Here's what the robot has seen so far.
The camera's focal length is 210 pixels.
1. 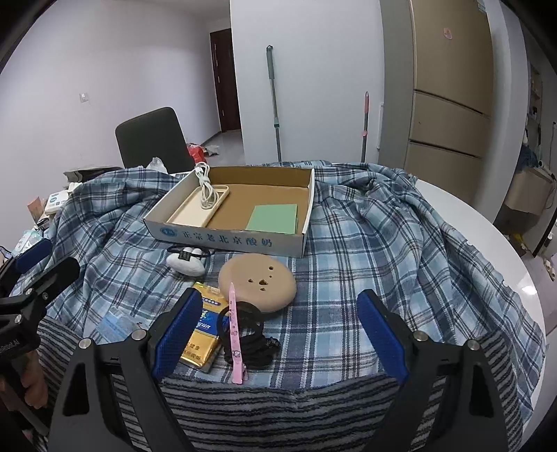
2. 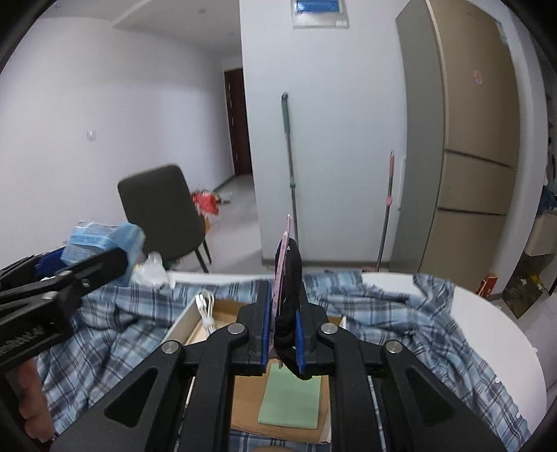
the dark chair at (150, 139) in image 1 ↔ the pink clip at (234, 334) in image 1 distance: 111.6 cm
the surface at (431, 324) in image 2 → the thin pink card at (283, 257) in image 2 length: 28.2 cm
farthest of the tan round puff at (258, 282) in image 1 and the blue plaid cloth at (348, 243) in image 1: the blue plaid cloth
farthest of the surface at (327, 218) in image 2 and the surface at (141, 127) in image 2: the surface at (141, 127) in image 2
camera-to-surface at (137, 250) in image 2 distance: 12.6 cm
